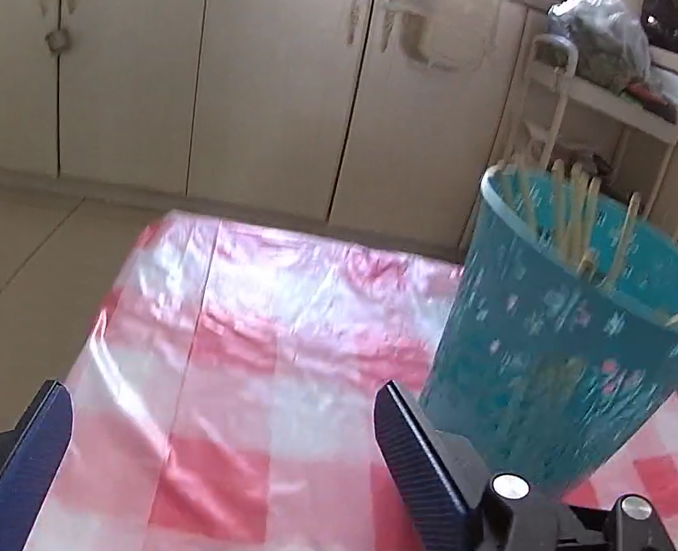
**I want the one farther from the camera, the teal cut-out basket near [567, 348] or the red-and-white checked tablecloth near [264, 403].**
The red-and-white checked tablecloth

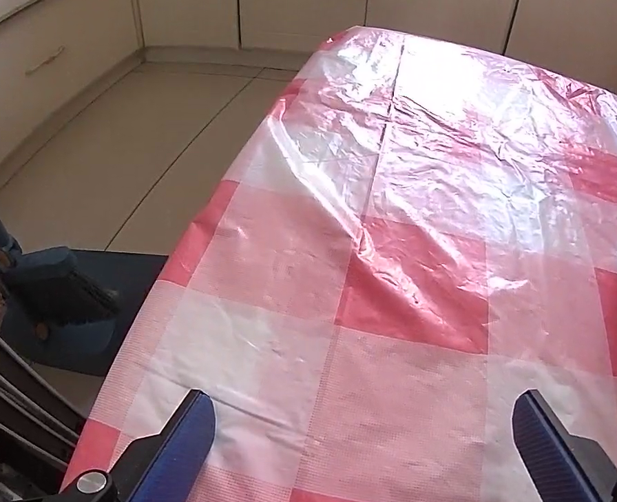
**I want the one farther from the camera, the spot at pixel [514, 206] or the broom near [58, 274].**
The broom near [58, 274]

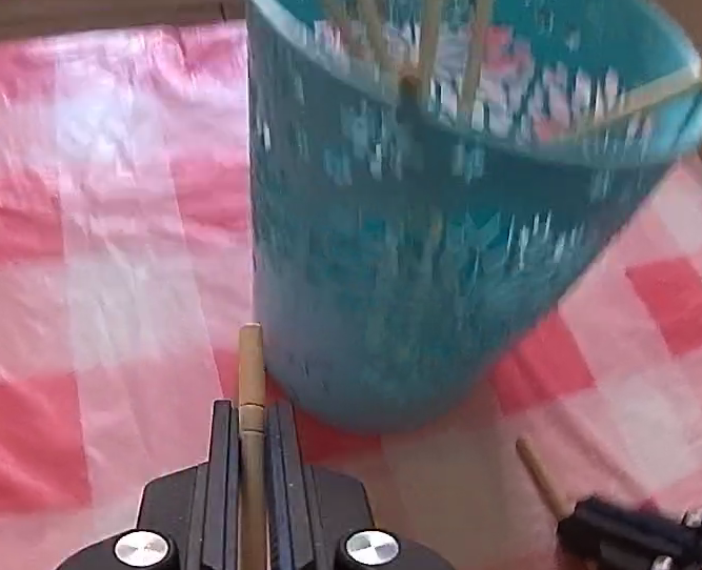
**I want the one farther from the camera, the spot at pixel [461, 317] or the spot at pixel [66, 118].**
The spot at pixel [66, 118]

